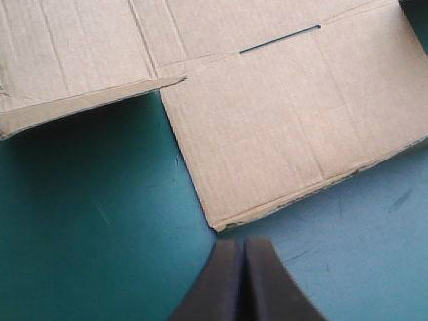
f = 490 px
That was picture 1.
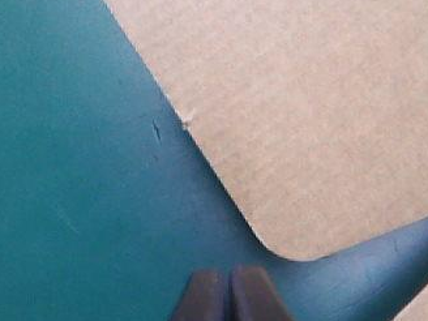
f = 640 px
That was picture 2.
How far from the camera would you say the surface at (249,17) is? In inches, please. Its depth is about 10.6 inches.
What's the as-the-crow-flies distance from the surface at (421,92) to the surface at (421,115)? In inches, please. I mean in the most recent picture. I'd say 0.4 inches.
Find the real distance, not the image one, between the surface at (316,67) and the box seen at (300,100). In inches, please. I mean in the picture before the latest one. About 1.0 inches apart.
